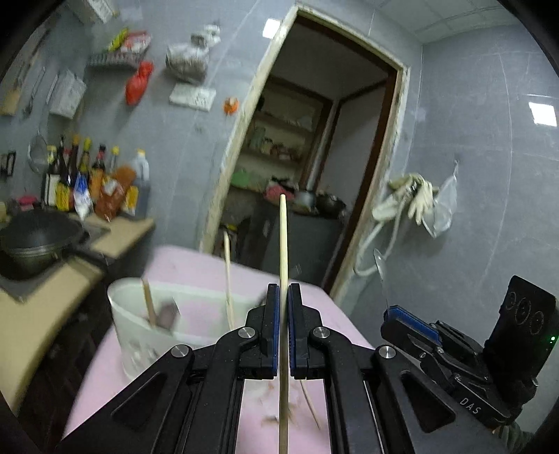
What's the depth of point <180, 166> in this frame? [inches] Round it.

Point <180, 166> sits about 28 inches away.

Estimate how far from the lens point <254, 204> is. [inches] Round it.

85 inches or so.

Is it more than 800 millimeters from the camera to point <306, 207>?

Yes.

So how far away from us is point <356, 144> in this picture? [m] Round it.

Approximately 1.48 meters.

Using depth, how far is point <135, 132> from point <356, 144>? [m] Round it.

Estimated: 1.47 meters.

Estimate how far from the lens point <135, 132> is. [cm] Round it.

About 62 centimeters.

